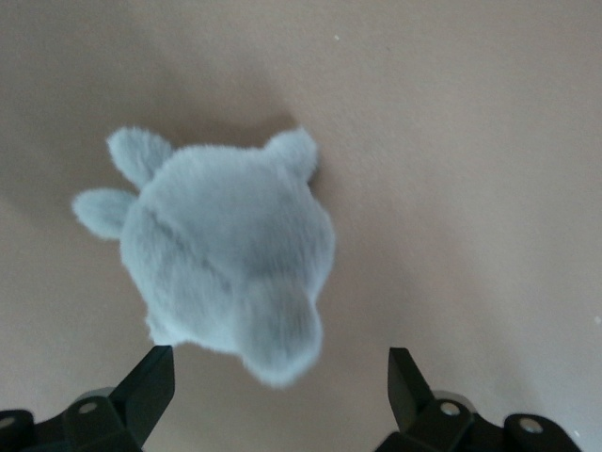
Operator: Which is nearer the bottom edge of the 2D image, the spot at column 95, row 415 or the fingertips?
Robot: The spot at column 95, row 415 is closer to the bottom edge than the fingertips.
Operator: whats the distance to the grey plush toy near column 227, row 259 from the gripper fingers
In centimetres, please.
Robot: Around 5.6 cm, I'd say.
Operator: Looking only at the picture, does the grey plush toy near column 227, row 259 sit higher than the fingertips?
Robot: Yes.
